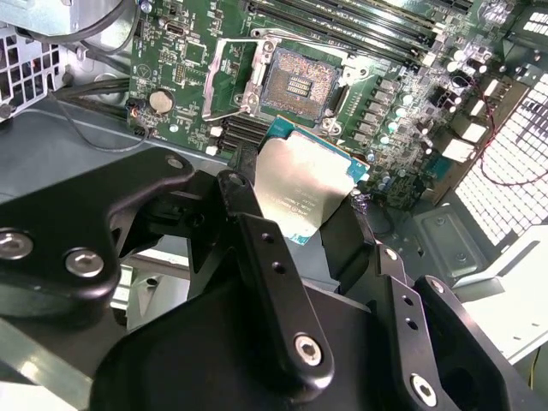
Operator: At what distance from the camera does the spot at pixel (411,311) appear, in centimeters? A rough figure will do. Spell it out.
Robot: Nine centimetres.
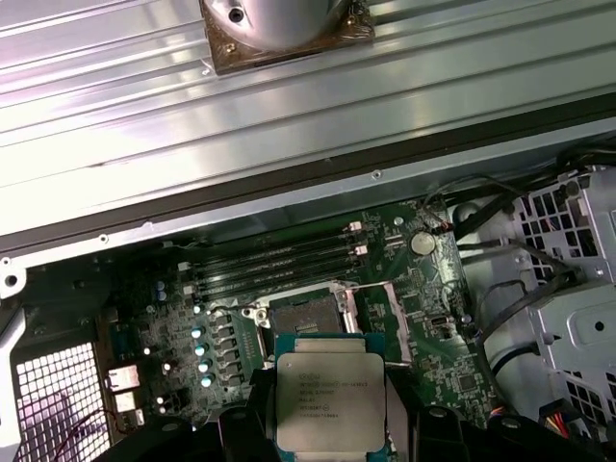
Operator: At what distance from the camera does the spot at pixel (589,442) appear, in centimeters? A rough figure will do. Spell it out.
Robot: Twenty-four centimetres.
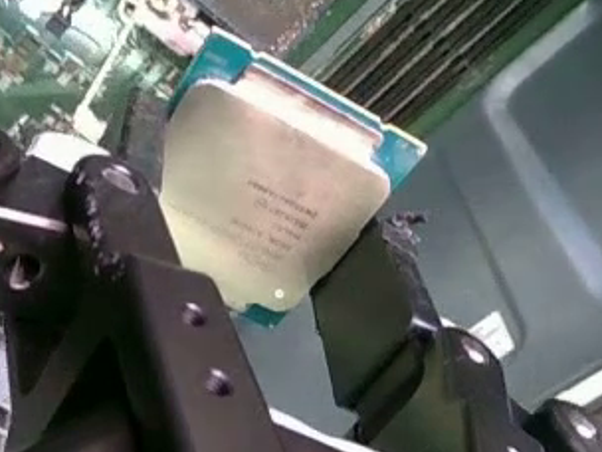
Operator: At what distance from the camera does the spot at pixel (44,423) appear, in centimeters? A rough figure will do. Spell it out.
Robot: Ten centimetres.
